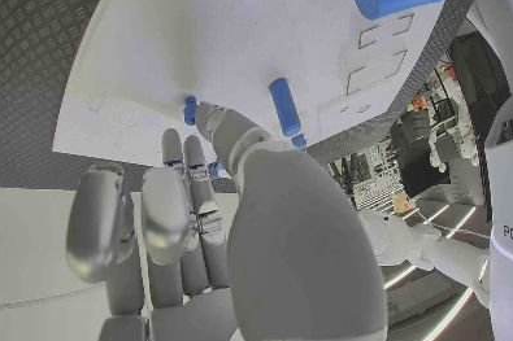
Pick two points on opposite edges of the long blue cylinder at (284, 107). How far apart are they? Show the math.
Real size: about 4.4 cm
Endpoints: (276, 80), (293, 135)
Size in the image = sqrt((293 - 276)^2 + (135 - 80)^2) = 58 px
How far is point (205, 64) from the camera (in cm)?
11.0
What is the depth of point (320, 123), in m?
0.244
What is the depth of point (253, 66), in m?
0.122
